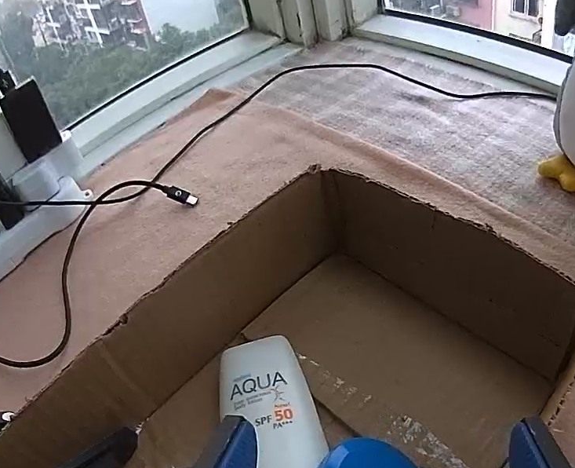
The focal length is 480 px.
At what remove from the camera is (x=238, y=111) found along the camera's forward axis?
0.468m

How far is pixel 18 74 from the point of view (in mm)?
429

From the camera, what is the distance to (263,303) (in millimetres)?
274

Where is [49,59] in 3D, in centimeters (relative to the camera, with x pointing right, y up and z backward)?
(-25.4, 18.6, -44.3)

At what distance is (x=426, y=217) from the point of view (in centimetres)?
22.2

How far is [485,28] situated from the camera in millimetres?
450

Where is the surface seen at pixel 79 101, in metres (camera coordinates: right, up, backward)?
(-0.229, 0.146, -0.481)

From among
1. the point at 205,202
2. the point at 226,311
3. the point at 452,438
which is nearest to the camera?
the point at 452,438

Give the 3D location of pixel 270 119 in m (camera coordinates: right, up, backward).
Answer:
(-0.018, 0.105, -0.440)

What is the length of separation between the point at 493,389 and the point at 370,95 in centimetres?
31.4

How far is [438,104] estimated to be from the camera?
1.348 ft

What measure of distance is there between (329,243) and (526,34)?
1.059 feet

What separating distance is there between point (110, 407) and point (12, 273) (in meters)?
0.222

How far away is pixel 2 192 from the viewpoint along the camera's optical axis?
0.363 meters

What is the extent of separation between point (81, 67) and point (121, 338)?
1.207 ft

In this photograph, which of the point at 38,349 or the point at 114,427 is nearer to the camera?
the point at 114,427

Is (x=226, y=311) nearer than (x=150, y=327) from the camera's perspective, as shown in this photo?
No

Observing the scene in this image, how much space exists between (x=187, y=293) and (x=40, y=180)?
22.9 centimetres

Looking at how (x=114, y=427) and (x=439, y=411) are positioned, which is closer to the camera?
(x=439, y=411)

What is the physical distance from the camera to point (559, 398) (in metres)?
0.138

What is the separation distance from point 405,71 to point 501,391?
1.162 feet

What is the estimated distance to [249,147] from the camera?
413mm

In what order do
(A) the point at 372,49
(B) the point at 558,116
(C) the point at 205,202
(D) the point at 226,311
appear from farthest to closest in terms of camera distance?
(A) the point at 372,49 > (C) the point at 205,202 > (B) the point at 558,116 > (D) the point at 226,311
